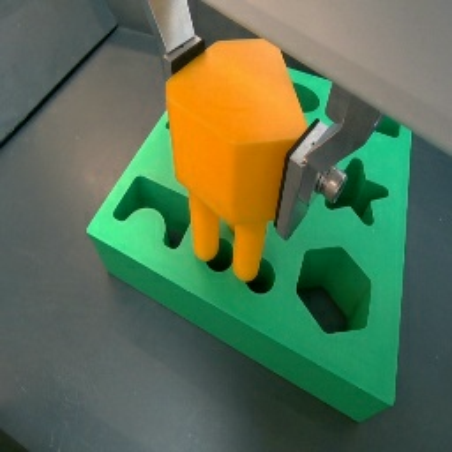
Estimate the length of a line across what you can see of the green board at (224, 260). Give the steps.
Real size: about 23.4 cm
Edges: (100, 253), (401, 270)
Size in pixels = sqrt((401 - 100)^2 + (270 - 253)^2) = 301 px
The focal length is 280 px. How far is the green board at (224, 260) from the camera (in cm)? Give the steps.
Distance from the camera = focal length * real size / size in pixels = 280 * 23.4 / 301 = 21.8 cm
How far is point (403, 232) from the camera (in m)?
0.212
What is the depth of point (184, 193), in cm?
23.2
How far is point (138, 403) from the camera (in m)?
0.207
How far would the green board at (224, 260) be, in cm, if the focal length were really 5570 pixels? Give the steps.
Distance from the camera = focal length * real size / size in pixels = 5570 * 23.4 / 301 = 433.0 cm
